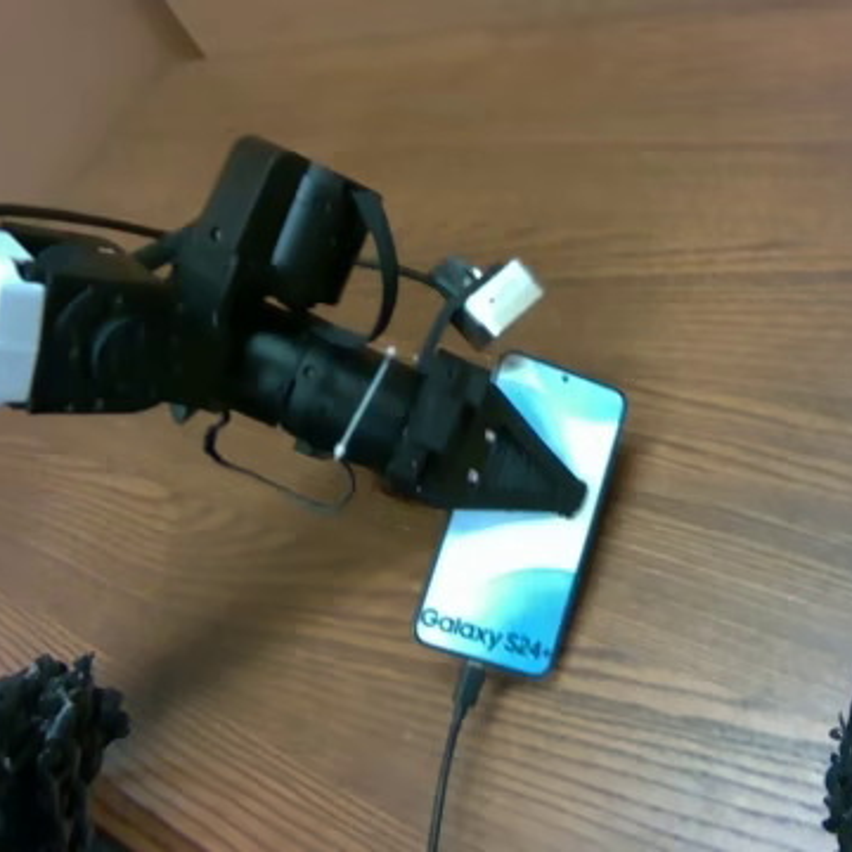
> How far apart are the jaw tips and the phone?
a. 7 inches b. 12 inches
b. 12 inches
